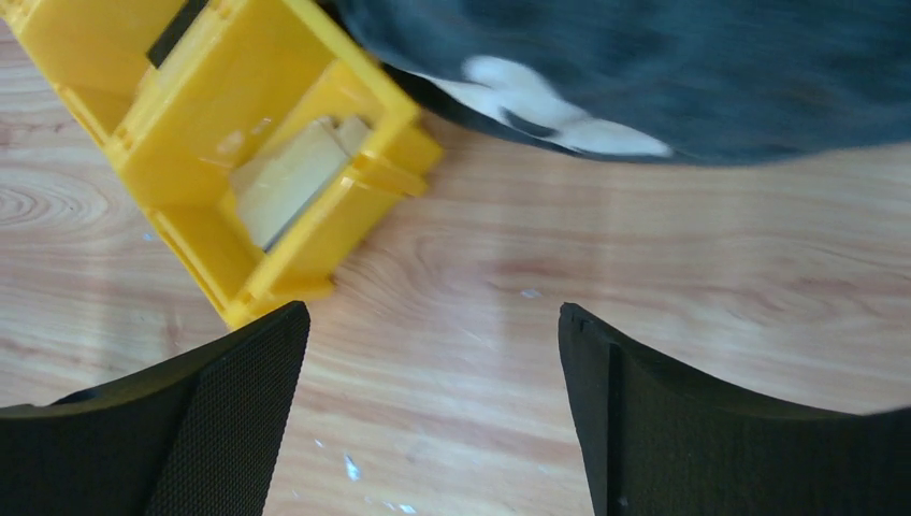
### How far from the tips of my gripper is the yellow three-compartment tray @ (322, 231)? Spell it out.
eleven centimetres

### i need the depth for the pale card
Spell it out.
thirty centimetres

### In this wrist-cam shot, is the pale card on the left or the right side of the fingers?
left

